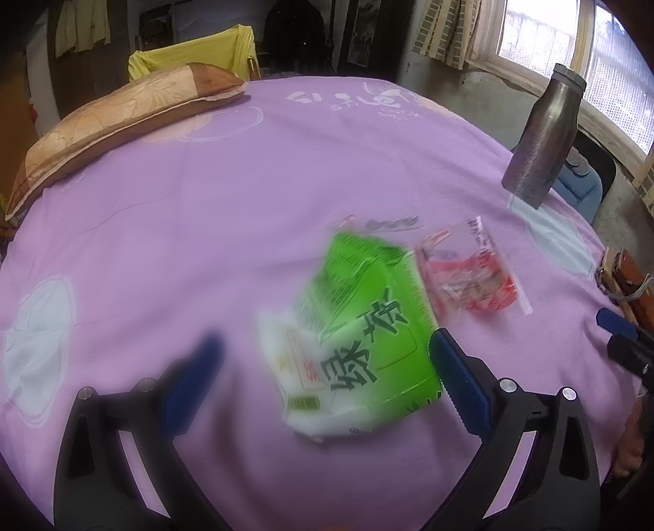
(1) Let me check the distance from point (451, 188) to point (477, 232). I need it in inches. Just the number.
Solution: 5.5
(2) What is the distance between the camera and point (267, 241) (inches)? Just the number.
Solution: 7.3
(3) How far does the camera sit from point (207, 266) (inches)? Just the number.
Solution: 6.5
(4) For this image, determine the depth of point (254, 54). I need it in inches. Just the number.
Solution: 32.1
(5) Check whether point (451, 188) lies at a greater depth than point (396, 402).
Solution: Yes.
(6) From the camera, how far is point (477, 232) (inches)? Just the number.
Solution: 5.3
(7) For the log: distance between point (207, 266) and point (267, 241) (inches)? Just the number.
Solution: 1.9
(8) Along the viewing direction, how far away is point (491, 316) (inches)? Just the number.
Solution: 6.1
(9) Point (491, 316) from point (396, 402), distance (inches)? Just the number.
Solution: 4.8
